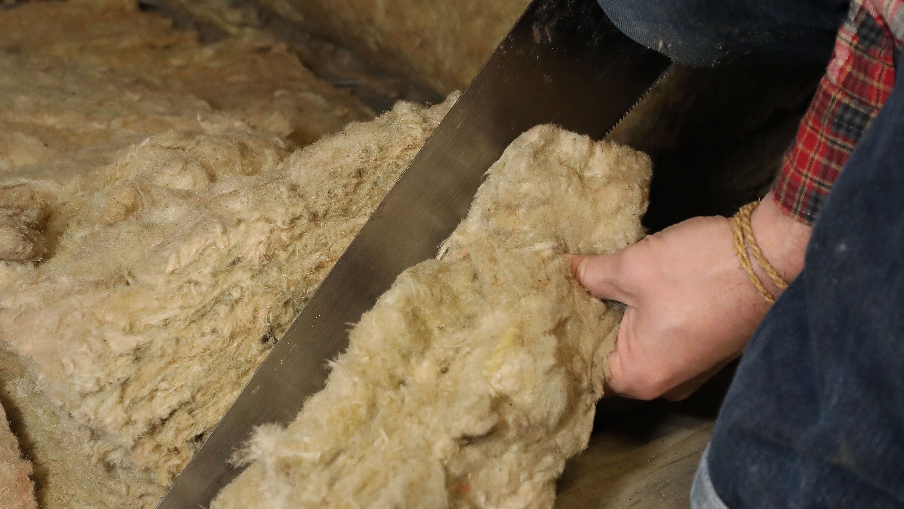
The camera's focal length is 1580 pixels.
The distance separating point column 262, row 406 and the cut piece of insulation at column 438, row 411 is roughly 14.8 cm.
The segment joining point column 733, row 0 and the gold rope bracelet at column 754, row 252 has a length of 16.2 cm.
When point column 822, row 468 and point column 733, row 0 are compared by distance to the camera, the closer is point column 822, row 468.
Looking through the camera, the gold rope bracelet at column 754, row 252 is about 95.6 cm away.
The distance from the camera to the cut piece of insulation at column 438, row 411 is 95.4 cm.
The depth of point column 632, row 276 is 100.1 cm.
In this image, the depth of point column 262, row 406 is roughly 104.7 cm.
